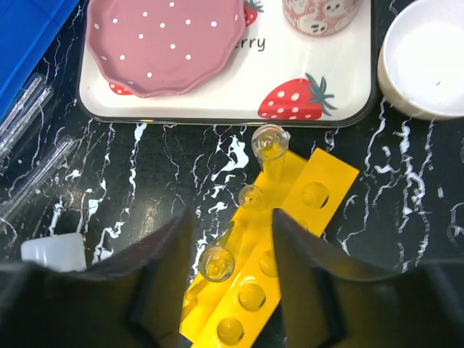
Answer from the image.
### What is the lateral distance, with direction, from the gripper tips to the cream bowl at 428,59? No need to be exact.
212 mm right.

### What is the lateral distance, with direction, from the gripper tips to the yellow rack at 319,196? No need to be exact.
69 mm right.

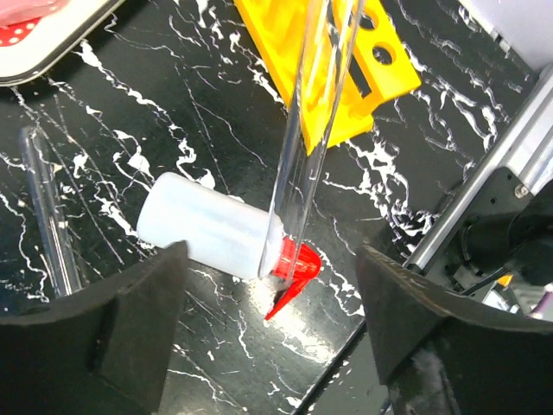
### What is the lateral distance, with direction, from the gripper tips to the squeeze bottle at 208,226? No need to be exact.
51 mm left.

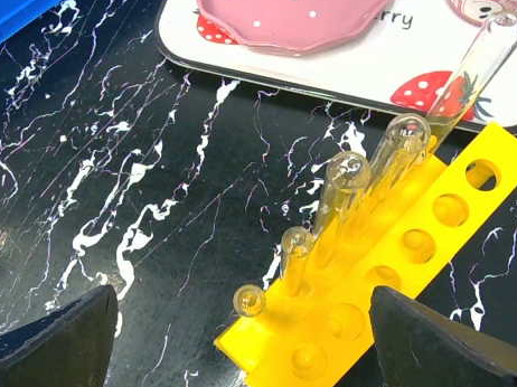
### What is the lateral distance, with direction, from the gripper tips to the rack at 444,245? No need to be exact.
120 mm right.

